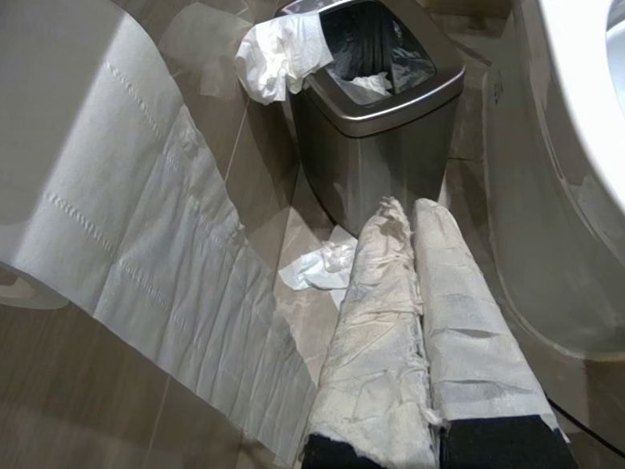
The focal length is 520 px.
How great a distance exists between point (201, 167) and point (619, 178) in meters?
0.301

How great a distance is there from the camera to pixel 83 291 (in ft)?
0.605

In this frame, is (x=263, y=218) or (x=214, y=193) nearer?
(x=214, y=193)

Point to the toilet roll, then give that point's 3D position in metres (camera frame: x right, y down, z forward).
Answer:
(9,138), at (-0.093, -0.029, 0.168)

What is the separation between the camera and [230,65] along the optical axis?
0.575 meters

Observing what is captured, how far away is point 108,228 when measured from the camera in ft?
0.646

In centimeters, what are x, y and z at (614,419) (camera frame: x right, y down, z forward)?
(42.8, 26.2, 68.3)

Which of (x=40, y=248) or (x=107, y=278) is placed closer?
(x=40, y=248)

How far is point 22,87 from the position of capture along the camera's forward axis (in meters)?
0.177

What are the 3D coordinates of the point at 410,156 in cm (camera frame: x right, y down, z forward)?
(12.9, -10.1, 66.4)

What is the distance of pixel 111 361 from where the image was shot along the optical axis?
37.8 centimetres

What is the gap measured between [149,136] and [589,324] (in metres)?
0.646

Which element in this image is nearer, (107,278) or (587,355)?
(107,278)

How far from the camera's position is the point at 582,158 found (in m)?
0.389

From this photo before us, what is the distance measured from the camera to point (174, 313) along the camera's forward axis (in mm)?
258

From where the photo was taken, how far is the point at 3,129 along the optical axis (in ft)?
0.555

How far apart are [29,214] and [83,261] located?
0.026 m

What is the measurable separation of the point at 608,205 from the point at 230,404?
0.310m
